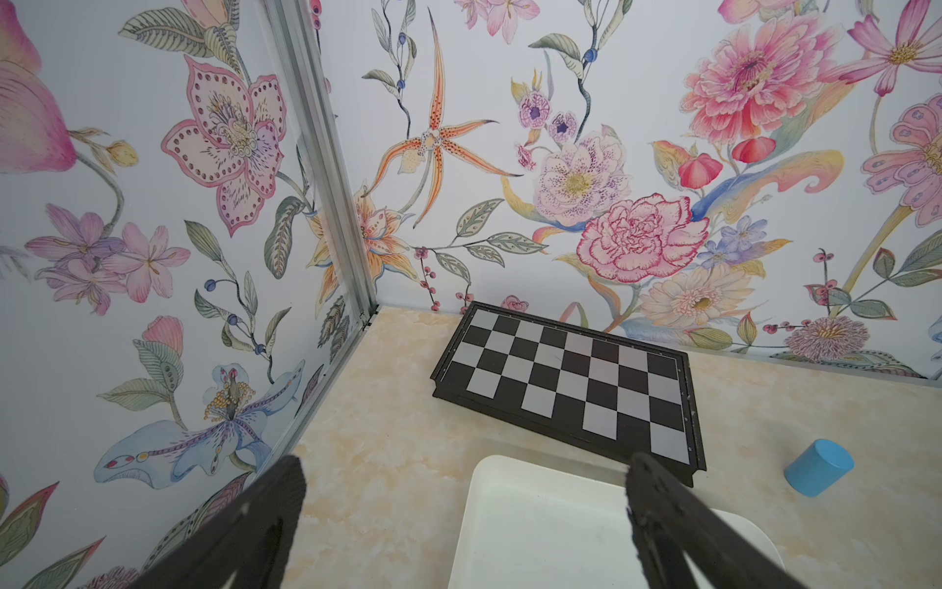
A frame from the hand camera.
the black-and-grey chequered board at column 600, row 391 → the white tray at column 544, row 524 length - 15.5 centimetres
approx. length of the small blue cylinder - 6.1 centimetres
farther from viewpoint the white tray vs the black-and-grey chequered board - The black-and-grey chequered board
